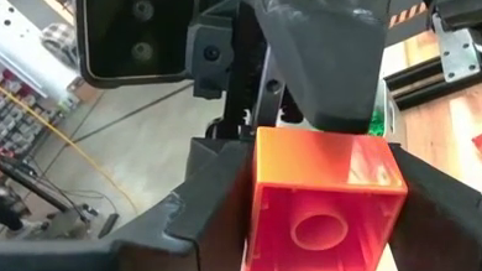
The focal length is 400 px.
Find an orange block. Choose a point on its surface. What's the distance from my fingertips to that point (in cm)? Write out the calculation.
Where the fingertips would meet: at (314, 160), depth: about 11.0 cm
Orange block: at (330, 184), depth: about 8.1 cm
Forward = object depth - fingertip depth = 8.1 - 11.0 = -2.9 cm
Right of the fingertips: about 0.1 cm
Down from the fingertips: about 0.0 cm
Distance = sqrt(forward^2 + right^2 + down^2) = sqrt((-2.9)^2 + 0.1^2 + 0.0^2) = 2.9 cm
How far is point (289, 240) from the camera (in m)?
0.09
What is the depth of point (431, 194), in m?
0.07
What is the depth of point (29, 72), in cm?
497.2
